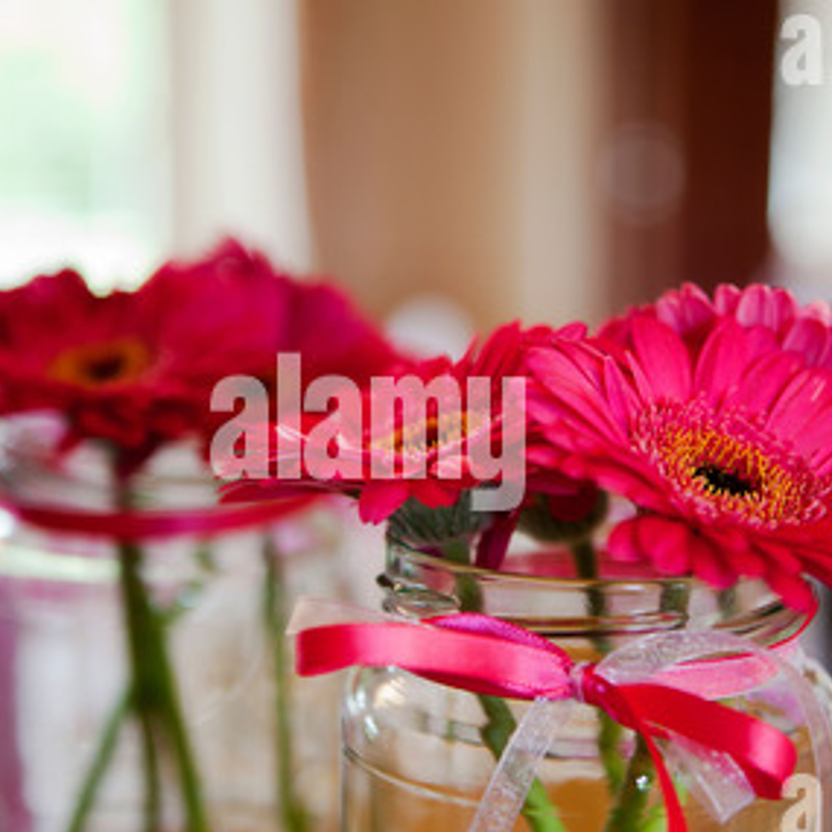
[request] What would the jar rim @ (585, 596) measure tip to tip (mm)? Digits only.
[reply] 81
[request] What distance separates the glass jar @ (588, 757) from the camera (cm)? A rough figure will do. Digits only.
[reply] 39
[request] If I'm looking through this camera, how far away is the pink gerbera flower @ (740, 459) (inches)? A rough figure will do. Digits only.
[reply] 15
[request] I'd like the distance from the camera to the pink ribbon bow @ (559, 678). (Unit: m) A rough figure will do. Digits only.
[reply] 0.38
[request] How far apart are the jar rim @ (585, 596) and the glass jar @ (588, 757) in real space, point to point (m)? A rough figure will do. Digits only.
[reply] 0.03
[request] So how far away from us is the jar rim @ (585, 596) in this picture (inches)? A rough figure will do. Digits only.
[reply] 15
